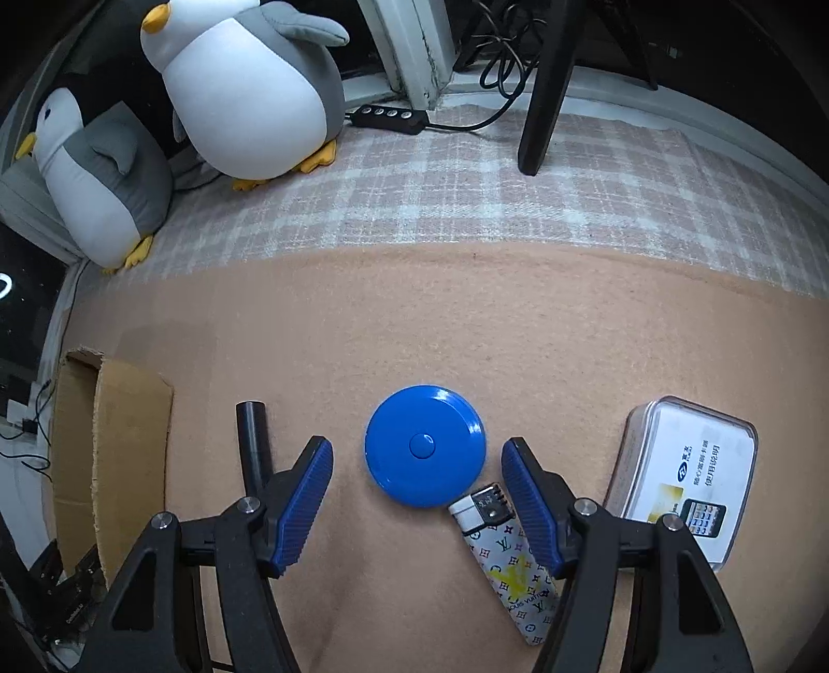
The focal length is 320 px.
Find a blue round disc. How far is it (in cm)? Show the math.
Location: (424, 435)
Edge pixels: (425, 385), (425, 507)
Span in pixels = 507 - 385 = 122 px
Physical span: about 5.1 cm
Depth = focal length * physical span / span in pixels = 320 * 5.1 / 122 = 13.4 cm
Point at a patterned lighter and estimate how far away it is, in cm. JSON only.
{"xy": [493, 533], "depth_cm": 11.2}
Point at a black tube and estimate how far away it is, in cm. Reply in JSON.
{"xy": [252, 419], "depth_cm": 14.7}
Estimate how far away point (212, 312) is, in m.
0.19
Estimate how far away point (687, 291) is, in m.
0.13
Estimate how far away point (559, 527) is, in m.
0.07
